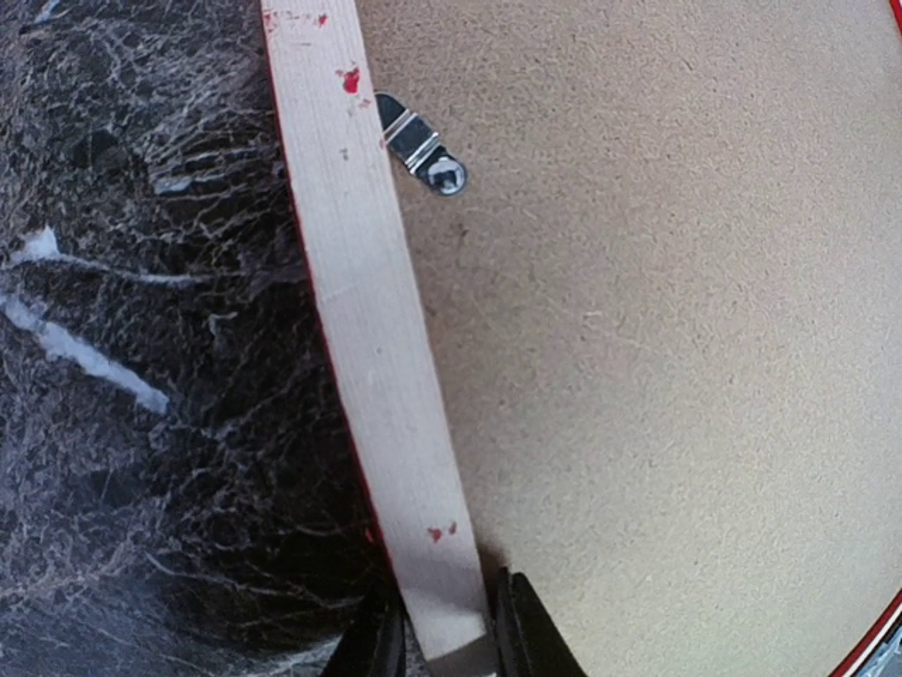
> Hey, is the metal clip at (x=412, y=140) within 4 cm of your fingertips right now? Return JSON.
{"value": false}
